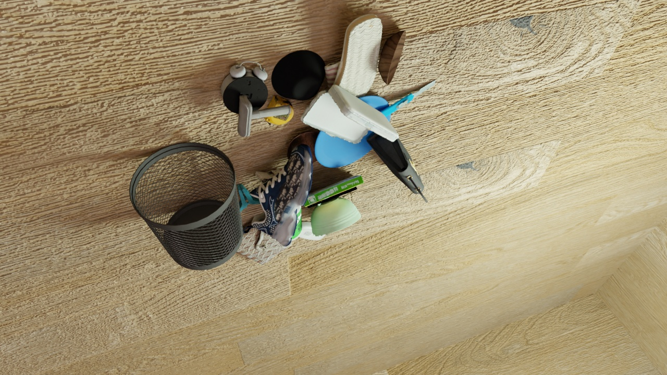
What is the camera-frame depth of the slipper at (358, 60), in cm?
102.6
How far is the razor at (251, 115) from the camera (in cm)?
101.5
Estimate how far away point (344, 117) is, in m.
1.018
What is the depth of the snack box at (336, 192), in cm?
129.6
